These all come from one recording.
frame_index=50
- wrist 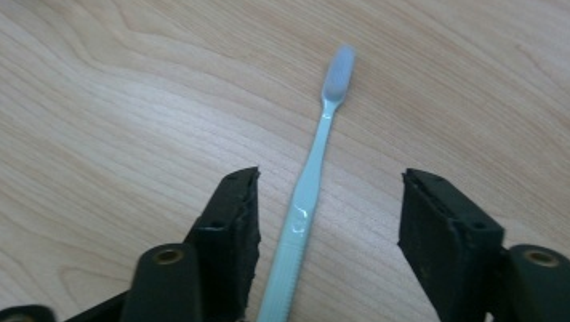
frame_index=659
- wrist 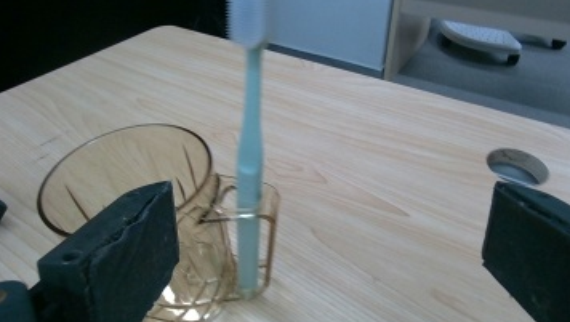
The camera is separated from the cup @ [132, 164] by 8in.
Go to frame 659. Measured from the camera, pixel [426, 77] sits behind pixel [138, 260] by 64in.
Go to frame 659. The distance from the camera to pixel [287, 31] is 68in.
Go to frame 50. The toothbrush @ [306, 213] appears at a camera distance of 6in.
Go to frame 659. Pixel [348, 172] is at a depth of 12in.
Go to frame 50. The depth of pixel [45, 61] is 7in.
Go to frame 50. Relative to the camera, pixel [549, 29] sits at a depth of 8in.
